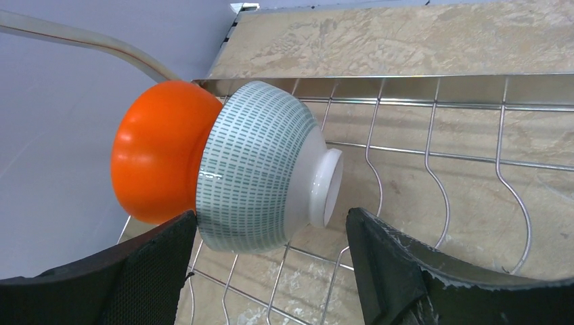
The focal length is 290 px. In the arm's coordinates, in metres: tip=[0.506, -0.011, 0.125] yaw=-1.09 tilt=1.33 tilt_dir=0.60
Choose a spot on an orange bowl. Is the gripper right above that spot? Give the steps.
Orange bowl: pixel (170, 118)
Going straight down, the gripper lands at: (277, 215)
Gap right in the image ≈ -0.062 m
Gap up in the image ≈ 0.063 m
Image right, in the arm's axes = (cos(yaw), sin(yaw)) = (cos(-1.09), sin(-1.09)) = (0.462, -0.887)
Image up, in the arm's axes = (-sin(yaw), cos(yaw)) = (0.887, 0.462)
Move = gap right * image right + gap up * image up = -0.062 * (0.462, -0.887) + 0.063 * (0.887, 0.462) = (0.027, 0.084) m
New position = tip + move = (0.506, -0.011) + (0.027, 0.084) = (0.533, 0.073) m
Length of the move = sqrt(0.027^2 + 0.084^2) = 0.088 m
Lined up (within 0.02 m)? 0.088 >= 0.02, so no
